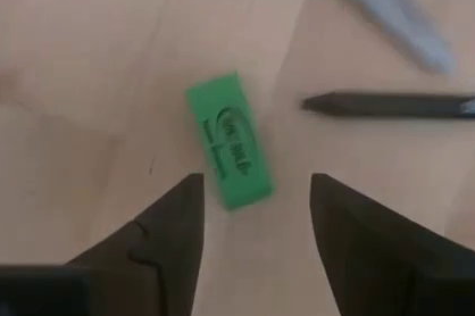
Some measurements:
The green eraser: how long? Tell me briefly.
The true length of the green eraser, not its pixel size, is 0.047 metres.
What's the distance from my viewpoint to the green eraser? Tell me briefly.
The z-distance from the camera to the green eraser is 0.128 metres.
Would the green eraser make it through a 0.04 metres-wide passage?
yes
